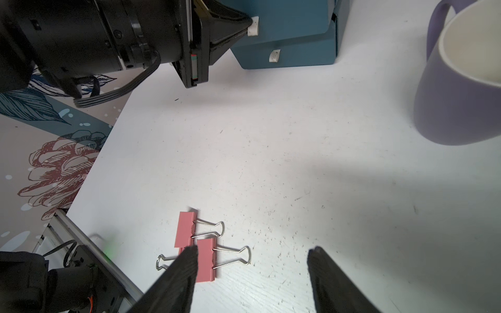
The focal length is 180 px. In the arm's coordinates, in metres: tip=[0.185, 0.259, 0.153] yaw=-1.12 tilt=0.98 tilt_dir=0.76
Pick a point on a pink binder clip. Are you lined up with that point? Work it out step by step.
Pink binder clip: at (207, 249)
Spot straight below the gripper: (301, 250)
Gap right in the image: about -0.131 m
Gap up in the image: about -0.001 m
Image right, in the arm's axes = (cos(yaw), sin(yaw)) = (cos(-1.12), sin(-1.12)) = (0.436, -0.900)
Image up, in the arm's axes = (-sin(yaw), cos(yaw)) = (0.900, 0.436)
Move = gap right * image right + gap up * image up = -0.131 * (0.436, -0.900) + (-0.001) * (0.900, 0.436) = (-0.058, 0.117) m
New position = tip + move = (0.185, 0.259) + (-0.058, 0.117) = (0.127, 0.376) m
Length of the move = sqrt((-0.058)^2 + 0.117^2) = 0.131 m
Lined up (within 0.02 m)? 0.131 >= 0.02, so no
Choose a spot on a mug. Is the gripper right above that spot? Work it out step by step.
Mug: at (458, 95)
Spot straight below the gripper: (301, 250)
Gap right in the image: about 0.145 m
Gap up in the image: about 0.101 m
Image right, in the arm's axes = (cos(yaw), sin(yaw)) = (cos(-1.12), sin(-1.12)) = (0.436, -0.900)
Image up, in the arm's axes = (-sin(yaw), cos(yaw)) = (0.900, 0.436)
Move = gap right * image right + gap up * image up = 0.145 * (0.436, -0.900) + 0.101 * (0.900, 0.436) = (0.154, -0.086) m
New position = tip + move = (0.185, 0.259) + (0.154, -0.086) = (0.339, 0.173) m
Length of the move = sqrt(0.154^2 + (-0.086)^2) = 0.176 m
Lined up (within 0.02 m)? 0.176 >= 0.02, so no
